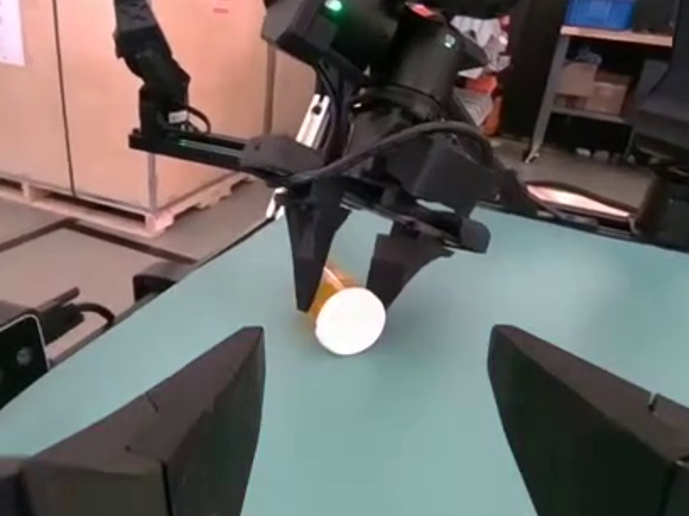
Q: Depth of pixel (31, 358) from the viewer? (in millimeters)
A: Estimated at 279 mm.
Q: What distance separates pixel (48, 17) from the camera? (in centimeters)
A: I'd say 207.5 cm.
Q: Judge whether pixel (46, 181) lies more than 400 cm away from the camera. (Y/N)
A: N
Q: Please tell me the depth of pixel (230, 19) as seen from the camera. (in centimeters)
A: Somewhere near 234.1 cm.
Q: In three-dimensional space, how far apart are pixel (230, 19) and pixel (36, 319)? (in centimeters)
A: Best guess: 234.7 cm.
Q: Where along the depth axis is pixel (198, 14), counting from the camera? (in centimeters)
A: Depth: 213.8 cm.
